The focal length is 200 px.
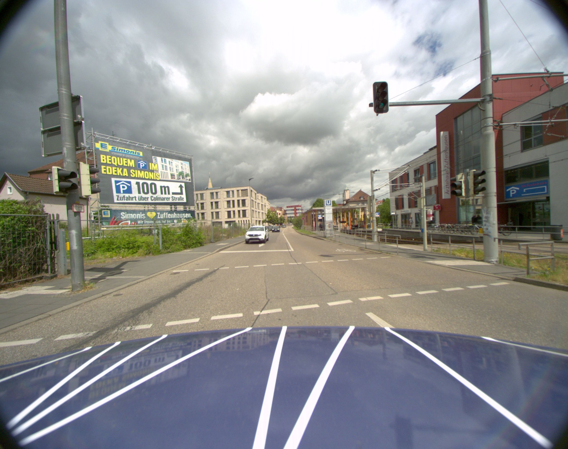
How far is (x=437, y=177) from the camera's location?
30.3 m

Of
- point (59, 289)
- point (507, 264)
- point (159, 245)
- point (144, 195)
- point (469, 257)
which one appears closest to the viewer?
point (59, 289)

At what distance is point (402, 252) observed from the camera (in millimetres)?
11073

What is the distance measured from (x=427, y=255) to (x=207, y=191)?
68.2 meters

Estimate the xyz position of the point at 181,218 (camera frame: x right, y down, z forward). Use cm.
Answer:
(-832, -64, 1596)

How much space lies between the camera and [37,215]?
599 cm

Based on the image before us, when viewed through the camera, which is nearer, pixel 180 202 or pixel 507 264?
pixel 507 264

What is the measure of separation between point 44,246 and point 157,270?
308 centimetres

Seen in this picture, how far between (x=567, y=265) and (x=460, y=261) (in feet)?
9.33

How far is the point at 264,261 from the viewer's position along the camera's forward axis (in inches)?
362

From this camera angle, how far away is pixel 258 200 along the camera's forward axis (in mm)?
76855

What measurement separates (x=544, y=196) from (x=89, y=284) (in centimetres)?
3158

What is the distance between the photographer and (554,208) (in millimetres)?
17204

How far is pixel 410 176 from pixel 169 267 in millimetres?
41612

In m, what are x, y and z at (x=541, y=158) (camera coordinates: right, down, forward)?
(22.96, -6.13, 17.87)

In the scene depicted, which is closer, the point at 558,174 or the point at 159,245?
the point at 159,245

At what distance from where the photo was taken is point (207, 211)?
6802 cm

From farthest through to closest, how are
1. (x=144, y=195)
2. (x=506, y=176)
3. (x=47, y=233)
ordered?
(x=506, y=176) > (x=144, y=195) > (x=47, y=233)

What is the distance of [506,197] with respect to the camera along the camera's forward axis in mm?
20744

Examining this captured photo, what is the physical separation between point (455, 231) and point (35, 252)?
28.3m

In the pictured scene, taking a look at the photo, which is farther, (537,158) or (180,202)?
(537,158)

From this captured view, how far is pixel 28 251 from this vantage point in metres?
5.74

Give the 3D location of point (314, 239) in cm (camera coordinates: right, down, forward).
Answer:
(318, 136, 2148)
